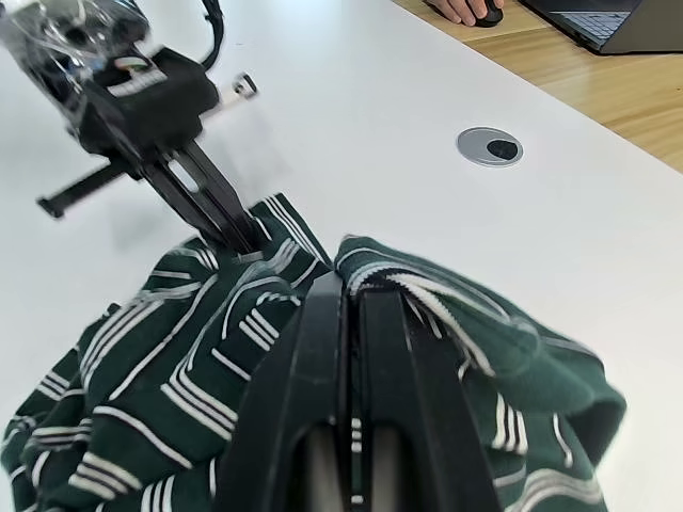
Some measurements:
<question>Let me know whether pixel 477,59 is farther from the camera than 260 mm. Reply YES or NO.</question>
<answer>YES</answer>
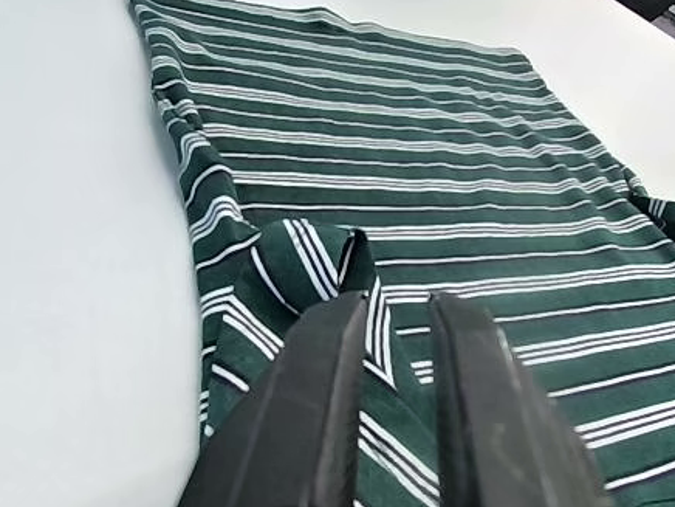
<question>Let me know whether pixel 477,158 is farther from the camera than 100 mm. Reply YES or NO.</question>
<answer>YES</answer>
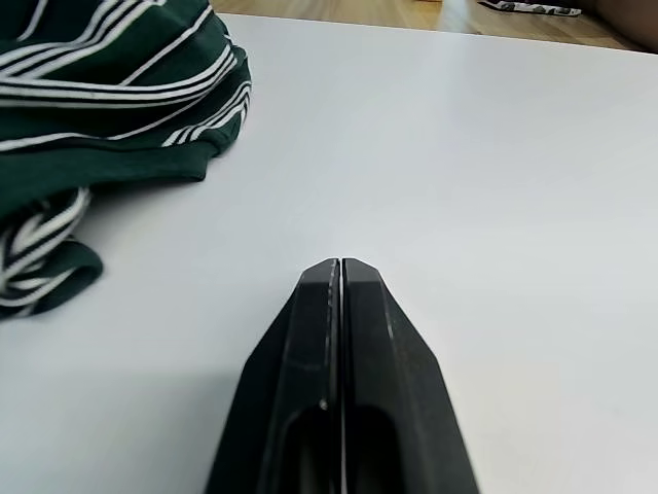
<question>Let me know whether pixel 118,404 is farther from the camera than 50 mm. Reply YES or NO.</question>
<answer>YES</answer>
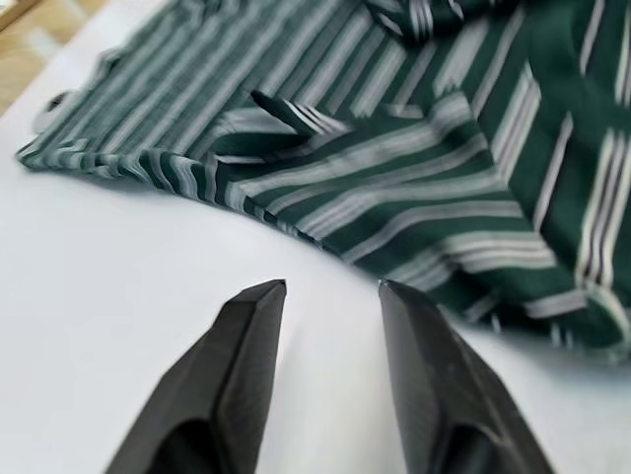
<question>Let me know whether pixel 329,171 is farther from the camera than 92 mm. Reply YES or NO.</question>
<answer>YES</answer>
